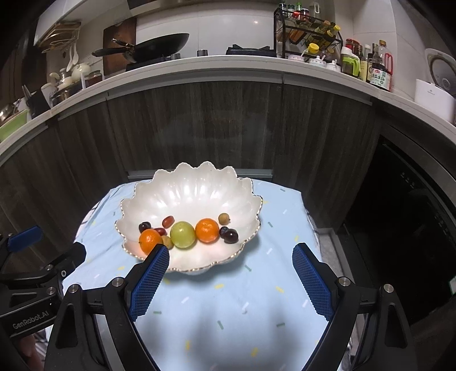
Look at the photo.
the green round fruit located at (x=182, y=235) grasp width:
4.7 centimeters
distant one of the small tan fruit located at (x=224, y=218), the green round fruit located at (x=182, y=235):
the small tan fruit
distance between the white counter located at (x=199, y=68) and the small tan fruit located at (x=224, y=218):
40.9 centimeters
